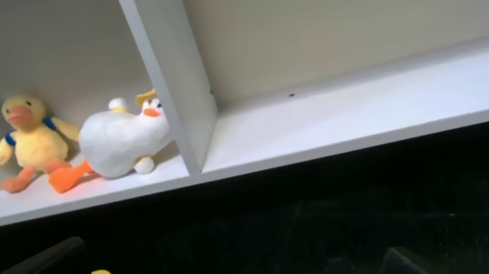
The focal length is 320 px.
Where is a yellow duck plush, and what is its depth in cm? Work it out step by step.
Location: (38, 142)
Endpoints: (28, 184), (43, 105)
Span in the image = √((43 - 28)² + (184 - 105)²) = 80 px
True span ≈ 11.2 cm
Depth = focal length × true span / span in the image = 320 × 11.2 / 80 = 44.8 cm
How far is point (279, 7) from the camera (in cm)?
43.0
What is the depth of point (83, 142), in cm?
34.5
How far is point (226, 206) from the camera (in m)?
0.406
